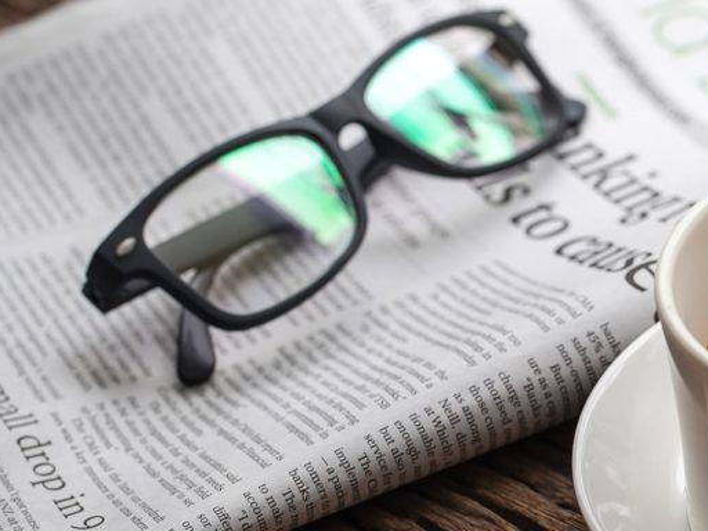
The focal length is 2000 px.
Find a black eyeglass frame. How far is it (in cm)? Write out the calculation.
Position in the image: (321, 126)
Edges: (87, 296), (538, 67)
Apparent size = sqrt((538 - 87)**2 + (296 - 67)**2) = 506 px
Actual size ~ 12.4 cm
Distance = focal length * actual size / apparent size = 2000 * 12.4 / 506 = 49.0 cm
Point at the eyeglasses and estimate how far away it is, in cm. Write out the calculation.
Position in the image: (317, 185)
Edges: (100, 309), (530, 58)
Apparent size = sqrt((530 - 100)**2 + (309 - 58)**2) = 498 px
Actual size ~ 12.5 cm
Distance = focal length * actual size / apparent size = 2000 * 12.5 / 498 = 50.2 cm
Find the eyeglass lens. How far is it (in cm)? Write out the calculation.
Position in the image: (256, 223)
Edges: (162, 259), (343, 185)
Apparent size = sqrt((343 - 162)**2 + (259 - 185)**2) = 196 px
Actual size ~ 4.9 cm
Distance = focal length * actual size / apparent size = 2000 * 4.9 / 196 = 50.0 cm
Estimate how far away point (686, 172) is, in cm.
48.7
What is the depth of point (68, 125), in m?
0.541
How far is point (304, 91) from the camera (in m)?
0.545
